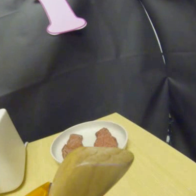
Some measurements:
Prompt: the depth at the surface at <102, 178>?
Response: 5.9 cm

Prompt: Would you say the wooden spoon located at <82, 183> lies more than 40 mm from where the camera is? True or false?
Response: True

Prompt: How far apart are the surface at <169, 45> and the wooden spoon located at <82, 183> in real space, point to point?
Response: 82.6 cm

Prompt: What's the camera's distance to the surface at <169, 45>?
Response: 70.4 cm

